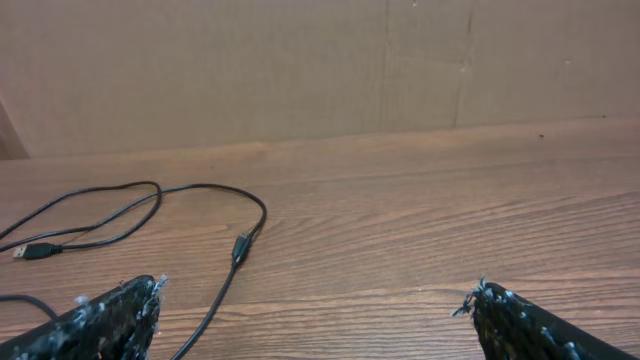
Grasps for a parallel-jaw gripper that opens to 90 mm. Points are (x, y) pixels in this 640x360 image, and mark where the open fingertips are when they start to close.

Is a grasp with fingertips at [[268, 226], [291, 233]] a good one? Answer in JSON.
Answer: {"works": false, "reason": "misses"}

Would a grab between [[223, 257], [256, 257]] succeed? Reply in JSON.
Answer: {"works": true}

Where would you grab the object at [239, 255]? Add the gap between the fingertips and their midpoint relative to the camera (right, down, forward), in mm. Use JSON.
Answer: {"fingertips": [[228, 245], [259, 246]], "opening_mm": 36, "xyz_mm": [-85, 72, 360]}

